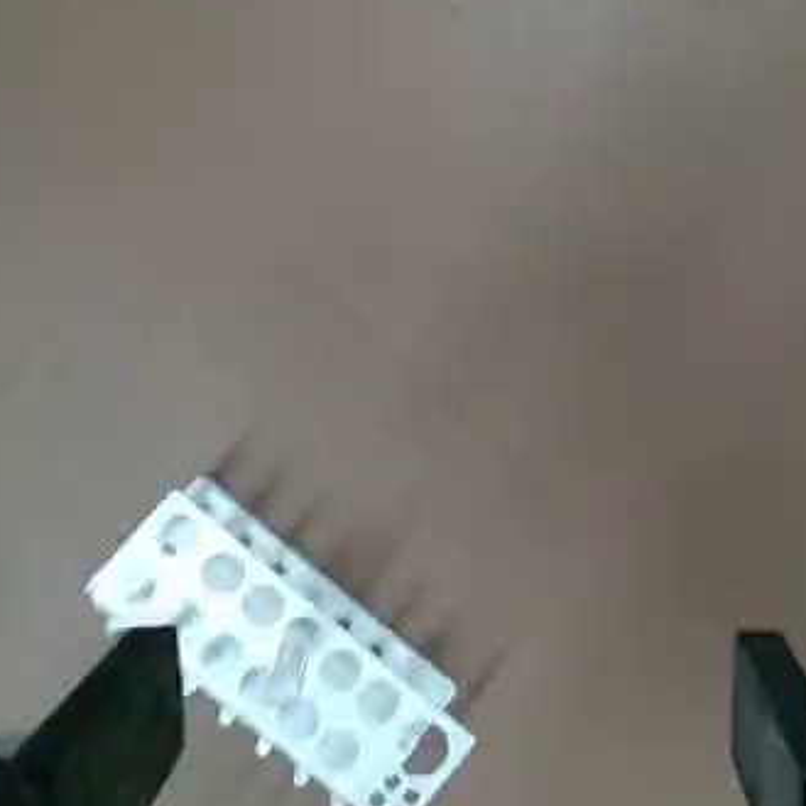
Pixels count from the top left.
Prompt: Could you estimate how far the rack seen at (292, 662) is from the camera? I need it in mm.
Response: 526 mm

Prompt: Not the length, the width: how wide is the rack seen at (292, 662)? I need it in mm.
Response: 107 mm

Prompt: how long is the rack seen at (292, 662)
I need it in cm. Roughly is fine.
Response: 22 cm

